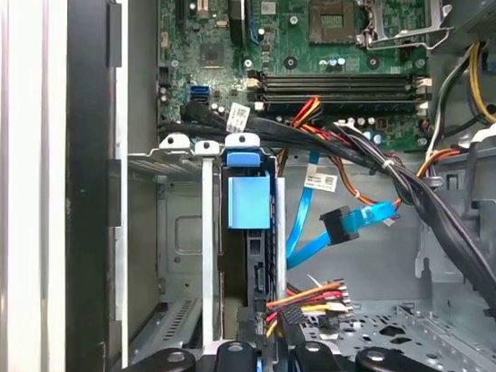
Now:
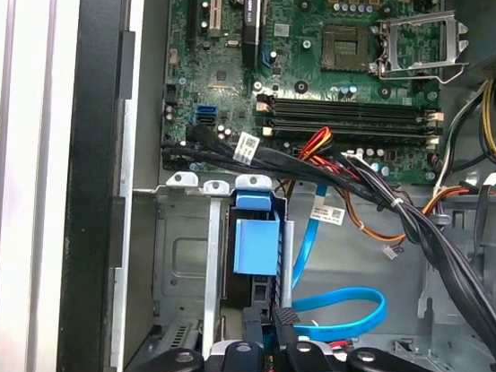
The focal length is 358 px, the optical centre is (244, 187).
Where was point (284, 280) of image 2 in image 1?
[278, 235]
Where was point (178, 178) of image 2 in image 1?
[170, 141]
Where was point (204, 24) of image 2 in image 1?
[192, 6]
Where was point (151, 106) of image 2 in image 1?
[145, 87]
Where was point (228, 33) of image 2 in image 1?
[216, 14]
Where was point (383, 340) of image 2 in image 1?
[385, 306]
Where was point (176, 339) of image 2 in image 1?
[181, 311]
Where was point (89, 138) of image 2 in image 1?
[83, 105]
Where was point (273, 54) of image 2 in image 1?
[261, 31]
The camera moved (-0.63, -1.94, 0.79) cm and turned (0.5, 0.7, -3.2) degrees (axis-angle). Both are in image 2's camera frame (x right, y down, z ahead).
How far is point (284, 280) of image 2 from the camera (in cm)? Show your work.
In image 1: (278, 235)
Lens distortion: small
Corrected for the turn = (278, 235) rotated by (-0.5, -0.7, 3.2) degrees = (271, 240)
Parallax in y = 240 - 280 = -40 px
Pixels from centre = 240 - 187 = 53 px
Depth = (focal length · move down - pixels from centre · move ahead) / parallax = (358 · (-1.94) - 53 · 0.79) / (-40) = (-694.52 - 41.87) / (-40) = -736.39 / (-40) = 18.4 cm
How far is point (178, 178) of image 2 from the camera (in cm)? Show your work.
In image 1: (170, 141)
Lens distortion: small
Corrected for the turn = (170, 141) rotated by (-0.5, -0.7, 3.2) degrees = (168, 140)
Parallax in y = 140 - 178 = -38 px
Pixels from centre = 140 - 187 = -47 px
Depth = (focal length · move down - pixels from centre · move ahead) / parallax = (358 · (-1.94) - (-47) · 0.79) / (-38) = (-694.52 - (-37.13)) / (-38) = -657.39 / (-38) = 17.3 cm
